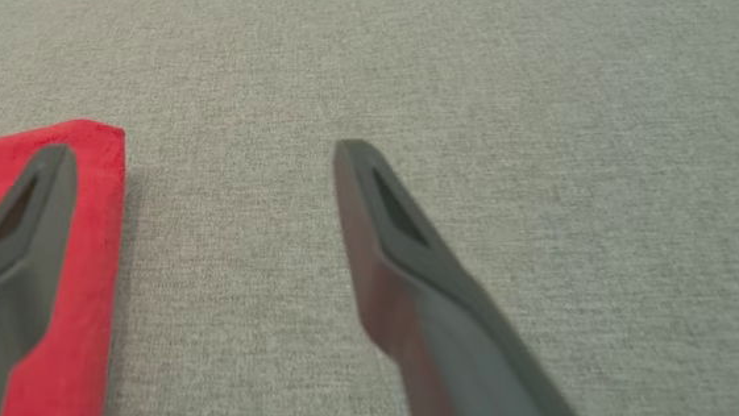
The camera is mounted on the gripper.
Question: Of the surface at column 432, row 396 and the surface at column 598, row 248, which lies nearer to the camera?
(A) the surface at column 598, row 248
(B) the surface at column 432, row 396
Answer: B

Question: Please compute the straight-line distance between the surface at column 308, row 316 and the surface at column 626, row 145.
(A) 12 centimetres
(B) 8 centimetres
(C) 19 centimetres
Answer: A

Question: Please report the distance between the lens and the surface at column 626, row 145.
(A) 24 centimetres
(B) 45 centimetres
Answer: A

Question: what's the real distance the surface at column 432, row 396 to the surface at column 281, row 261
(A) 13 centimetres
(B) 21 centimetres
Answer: A

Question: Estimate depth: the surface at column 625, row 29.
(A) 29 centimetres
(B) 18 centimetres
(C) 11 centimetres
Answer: A

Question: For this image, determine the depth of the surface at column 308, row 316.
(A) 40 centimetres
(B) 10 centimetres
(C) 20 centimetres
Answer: C

